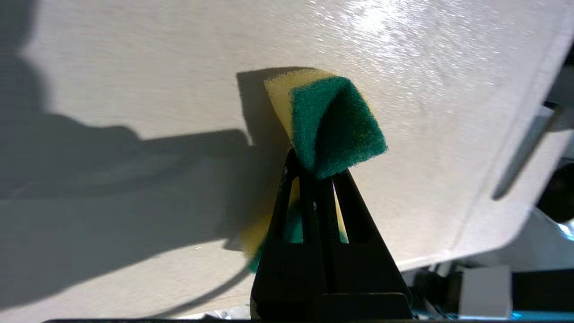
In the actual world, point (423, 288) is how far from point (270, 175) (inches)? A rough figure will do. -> 21 in
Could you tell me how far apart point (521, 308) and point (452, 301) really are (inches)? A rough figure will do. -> 4 in
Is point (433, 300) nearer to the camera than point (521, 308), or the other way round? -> The closer one is point (521, 308).
